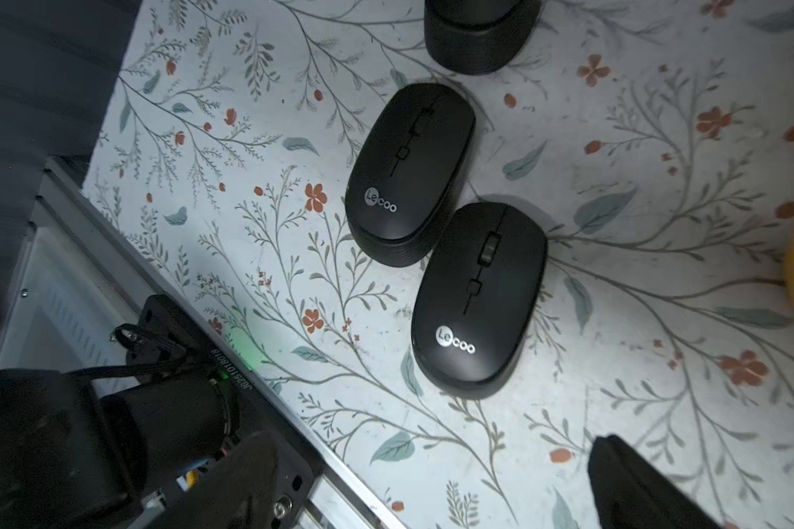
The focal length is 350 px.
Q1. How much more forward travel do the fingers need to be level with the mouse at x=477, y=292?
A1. 8.2 centimetres

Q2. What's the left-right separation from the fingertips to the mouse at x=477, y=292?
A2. 1.9 centimetres to the right

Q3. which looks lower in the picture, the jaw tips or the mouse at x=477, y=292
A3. the jaw tips

